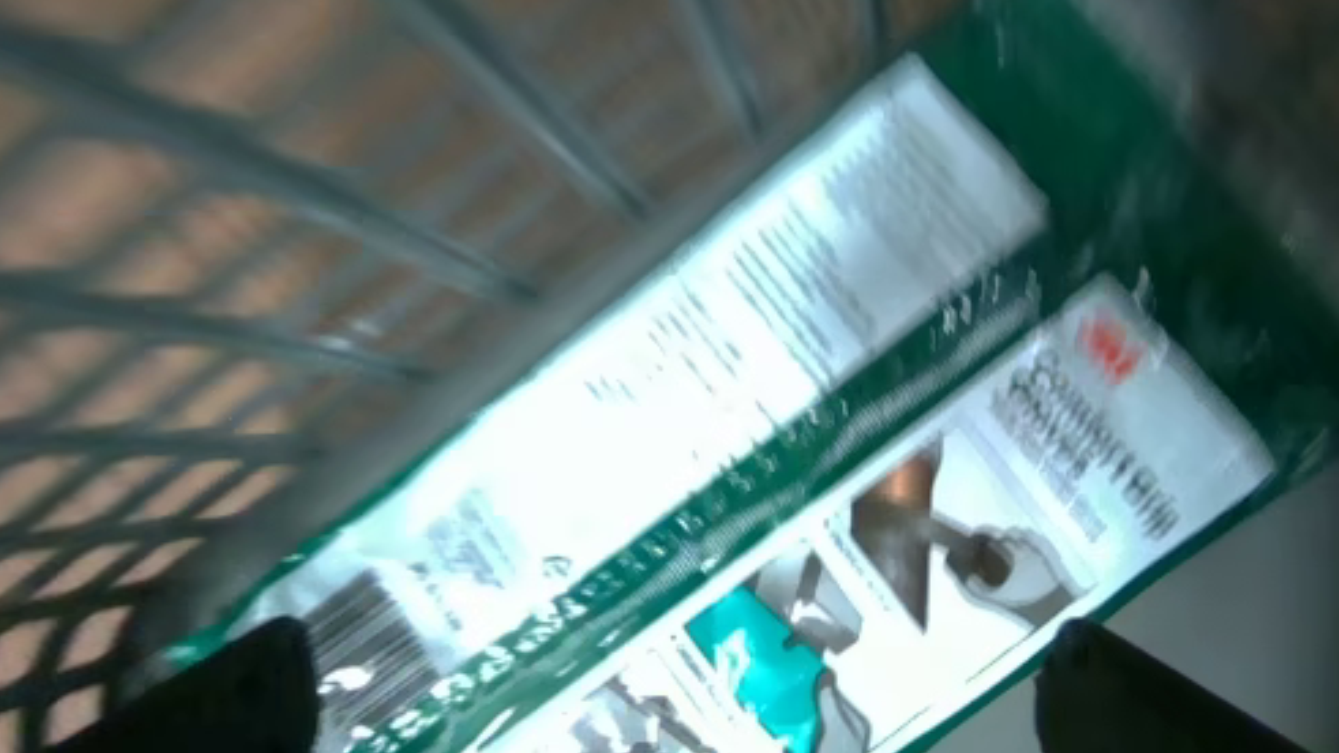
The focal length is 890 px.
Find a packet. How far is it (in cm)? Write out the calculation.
Location: (969, 377)
Endpoints: (613, 309), (945, 728)
Apparent size = √((945 − 613)² + (728 − 309)²) = 535 px
Physical size ≈ 13.1 cm
Distance from the camera = focal length × physical size ÷ apparent size = 890 × 13.1 ÷ 535 = 21.8 cm
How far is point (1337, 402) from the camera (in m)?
0.203
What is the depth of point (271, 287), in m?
0.158
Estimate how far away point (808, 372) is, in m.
0.220
